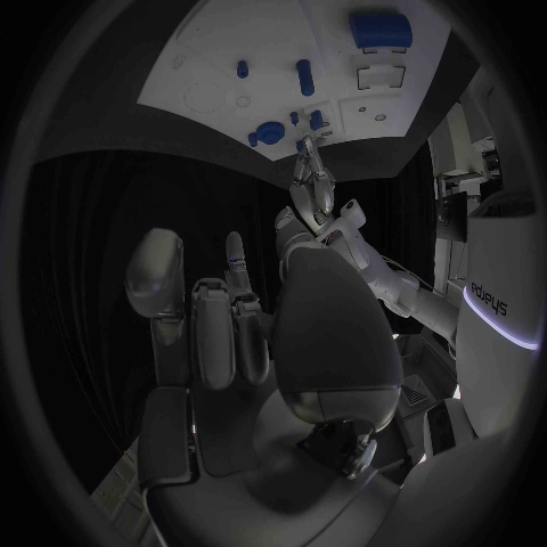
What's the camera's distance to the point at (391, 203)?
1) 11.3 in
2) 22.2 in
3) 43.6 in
3
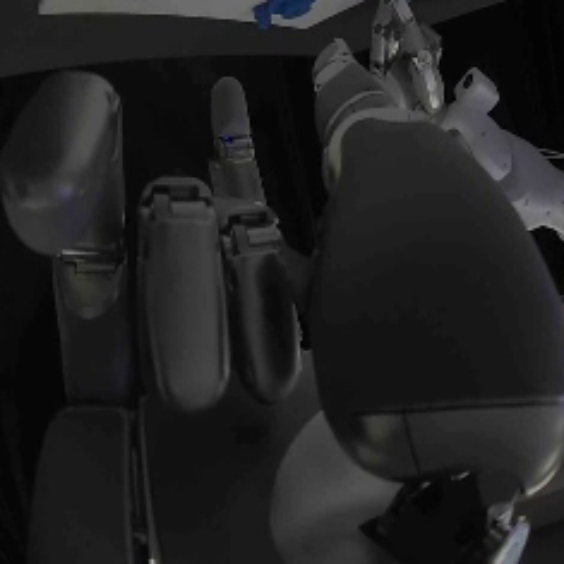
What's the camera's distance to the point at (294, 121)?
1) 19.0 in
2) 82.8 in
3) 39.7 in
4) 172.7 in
3
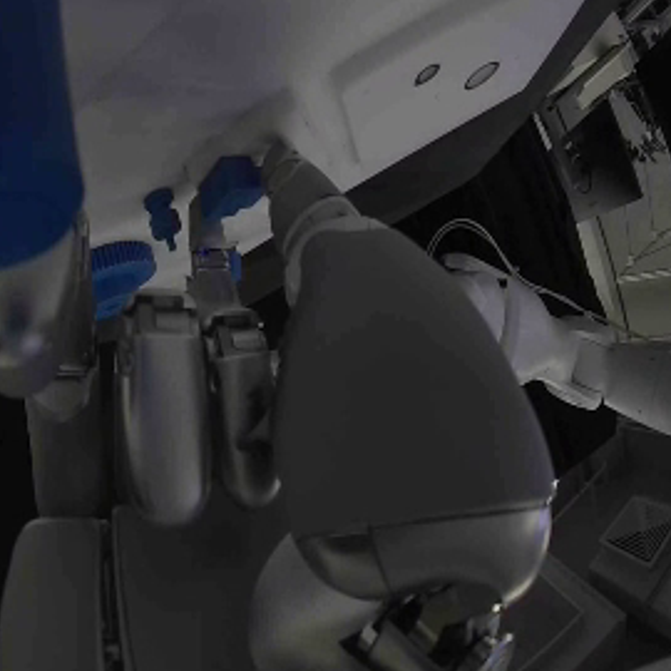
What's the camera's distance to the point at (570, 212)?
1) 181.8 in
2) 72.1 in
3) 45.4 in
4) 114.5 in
3
